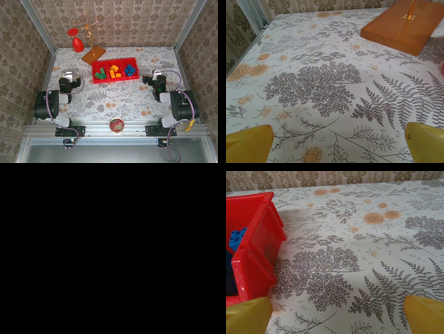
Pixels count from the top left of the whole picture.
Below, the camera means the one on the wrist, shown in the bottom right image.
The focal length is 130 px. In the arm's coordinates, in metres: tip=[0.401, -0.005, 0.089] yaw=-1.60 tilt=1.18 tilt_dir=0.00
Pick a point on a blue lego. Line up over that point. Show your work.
Blue lego: pixel (236, 237)
Spot straight below the gripper: (342, 328)
Error right in the image ≈ -0.151 m
Error up in the image ≈ 0.117 m
Image right, in the arm's axes = (cos(yaw), sin(yaw)) = (cos(-1.60), sin(-1.60)) = (-0.029, -1.000)
Image up, in the arm's axes = (-sin(yaw), cos(yaw)) = (1.000, -0.029)
Move = error right × image right + error up × image up = -0.151 × (-0.029, -1.000) + 0.117 × (1.000, -0.029) = (0.121, 0.148) m
Goal = tip + move = (0.401, -0.005) + (0.121, 0.148) = (0.522, 0.143) m
Distance to move = √(0.121² + 0.148²) = 0.191 m
Lined up before moving (within 0.02 m)? 0.191 ≥ 0.02, so no
